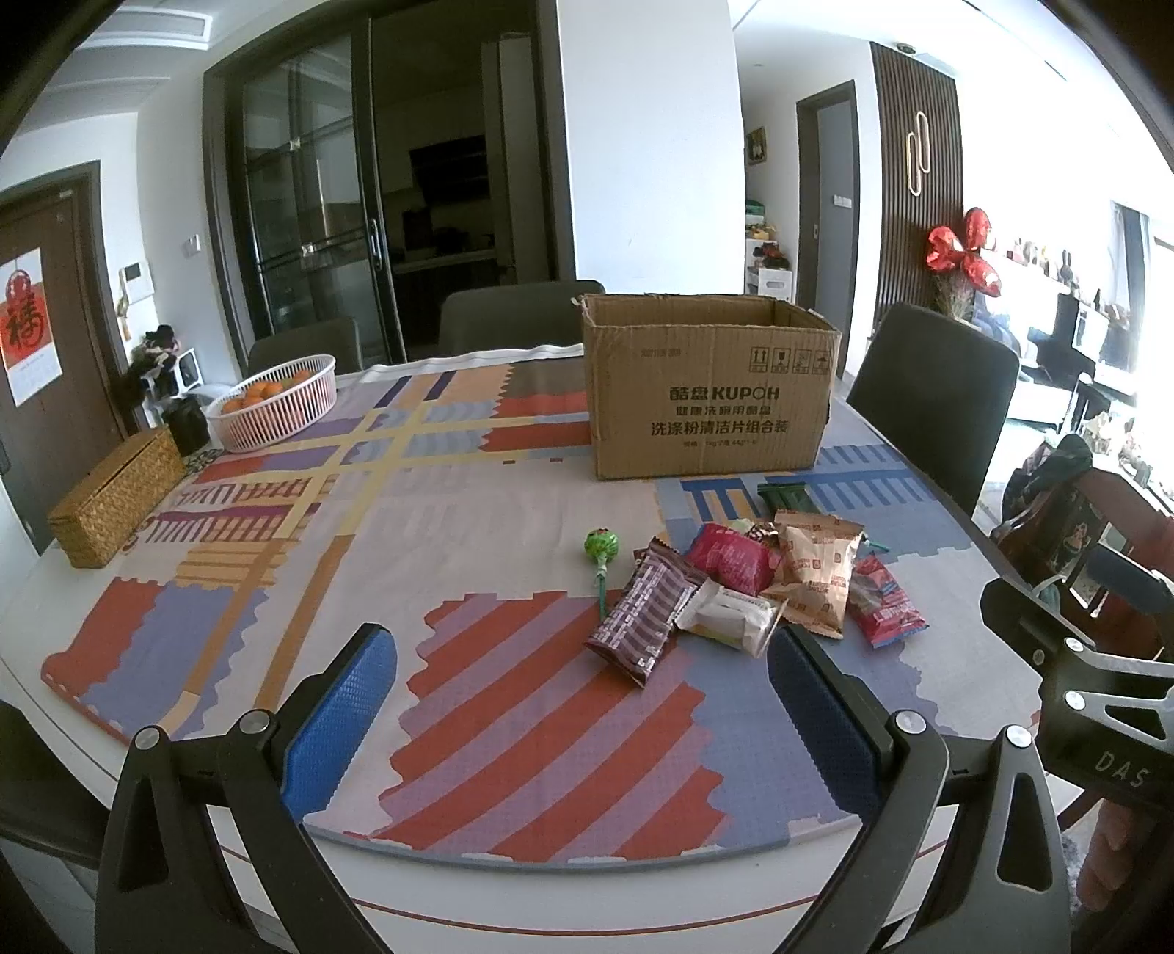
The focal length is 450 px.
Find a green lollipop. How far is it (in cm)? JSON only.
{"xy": [601, 544], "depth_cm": 32.6}
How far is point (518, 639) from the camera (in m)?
0.284
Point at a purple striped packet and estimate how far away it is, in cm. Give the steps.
Location: (633, 634)
Edge pixels: (622, 596), (673, 627)
Size in the image = √((673 − 622)² + (627 − 596)²) = 60 px
Actual size ≈ 3.8 cm
Depth = focal length × actual size ÷ size in the image = 450 × 3.8 ÷ 60 = 28.5 cm
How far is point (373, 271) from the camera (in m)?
1.462
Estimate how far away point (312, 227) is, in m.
1.349
